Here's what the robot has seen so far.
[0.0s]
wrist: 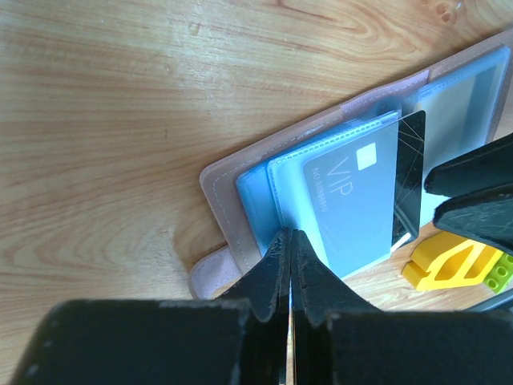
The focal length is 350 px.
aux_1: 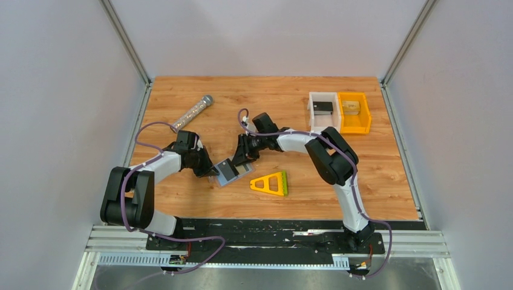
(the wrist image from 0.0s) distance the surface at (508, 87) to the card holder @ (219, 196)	165 millimeters
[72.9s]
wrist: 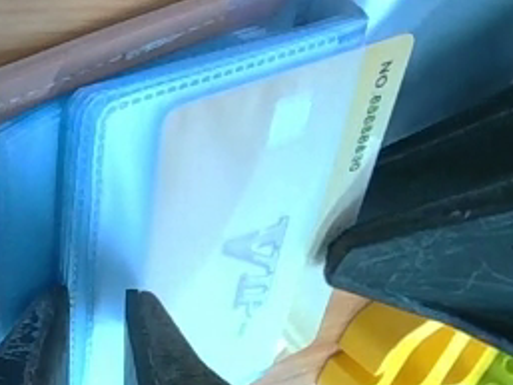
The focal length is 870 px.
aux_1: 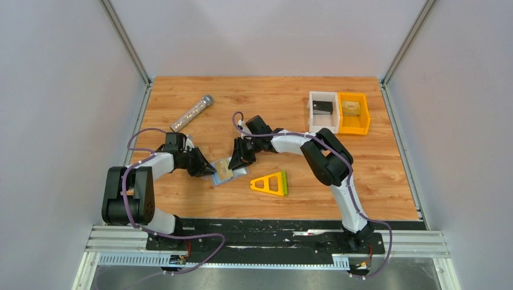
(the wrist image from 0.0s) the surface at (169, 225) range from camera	128 millimeters
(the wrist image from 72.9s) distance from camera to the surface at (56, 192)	127 millimeters
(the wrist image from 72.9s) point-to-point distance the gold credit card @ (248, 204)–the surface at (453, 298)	55 millimeters
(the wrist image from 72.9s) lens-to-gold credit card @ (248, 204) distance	156 millimeters
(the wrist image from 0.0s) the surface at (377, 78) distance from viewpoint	131 millimeters
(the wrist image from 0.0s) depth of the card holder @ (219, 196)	127 millimeters
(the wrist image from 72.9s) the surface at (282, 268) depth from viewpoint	178 millimeters
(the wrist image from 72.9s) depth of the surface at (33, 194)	123 millimeters
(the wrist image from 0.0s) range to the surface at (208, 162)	120 millimeters
